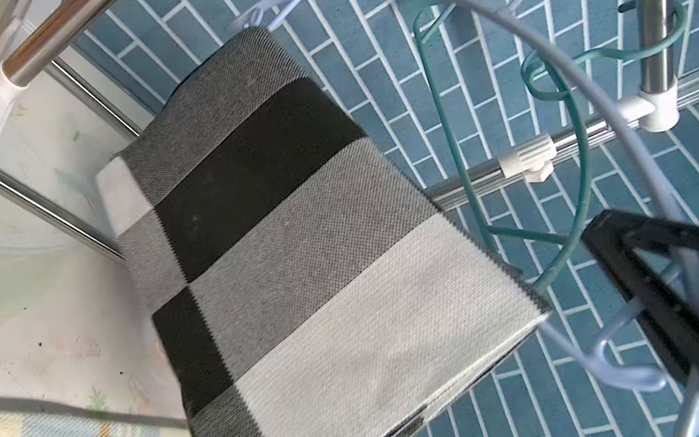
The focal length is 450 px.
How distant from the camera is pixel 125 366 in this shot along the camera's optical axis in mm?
392

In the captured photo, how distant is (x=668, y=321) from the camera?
21.2 cm

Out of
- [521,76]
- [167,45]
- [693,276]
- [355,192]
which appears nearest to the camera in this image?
[693,276]

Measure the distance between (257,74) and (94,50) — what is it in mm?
318

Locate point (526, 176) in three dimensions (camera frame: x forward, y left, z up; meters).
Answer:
(0.526, -0.182, 0.042)

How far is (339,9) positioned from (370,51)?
0.082 meters

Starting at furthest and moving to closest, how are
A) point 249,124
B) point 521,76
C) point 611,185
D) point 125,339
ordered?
1. point 611,185
2. point 521,76
3. point 125,339
4. point 249,124

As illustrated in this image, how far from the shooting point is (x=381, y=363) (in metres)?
0.283

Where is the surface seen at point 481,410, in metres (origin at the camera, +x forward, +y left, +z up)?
(0.765, -0.197, -0.283)

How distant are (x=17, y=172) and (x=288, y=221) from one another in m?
0.257

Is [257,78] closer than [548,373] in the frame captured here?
Yes

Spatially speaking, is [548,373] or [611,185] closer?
[548,373]

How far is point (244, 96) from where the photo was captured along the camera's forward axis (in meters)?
0.349

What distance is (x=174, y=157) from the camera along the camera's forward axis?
0.352m

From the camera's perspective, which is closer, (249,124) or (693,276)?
(693,276)

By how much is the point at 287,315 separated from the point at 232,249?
63mm

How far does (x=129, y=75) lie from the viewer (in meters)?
0.565

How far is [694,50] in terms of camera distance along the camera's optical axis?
0.773 metres

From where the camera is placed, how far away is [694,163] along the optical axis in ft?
2.579

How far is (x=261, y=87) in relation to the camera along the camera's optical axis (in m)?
0.347

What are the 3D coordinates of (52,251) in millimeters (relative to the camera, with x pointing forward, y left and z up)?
(359, 267, -29)

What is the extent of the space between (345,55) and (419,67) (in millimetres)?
117

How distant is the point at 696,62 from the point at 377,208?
2.399 ft
